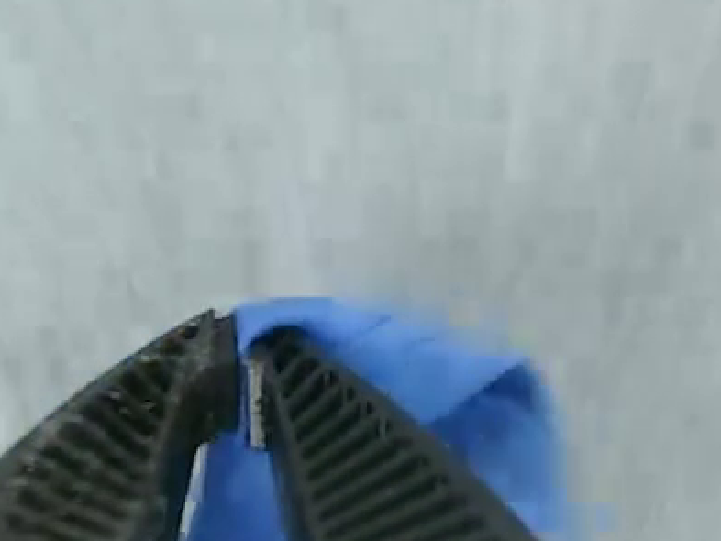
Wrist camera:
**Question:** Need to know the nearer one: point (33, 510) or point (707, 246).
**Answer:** point (33, 510)

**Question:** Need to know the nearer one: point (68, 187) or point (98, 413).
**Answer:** point (98, 413)

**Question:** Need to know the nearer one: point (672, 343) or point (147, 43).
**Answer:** point (147, 43)

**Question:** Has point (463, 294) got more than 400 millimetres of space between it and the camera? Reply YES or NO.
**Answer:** NO

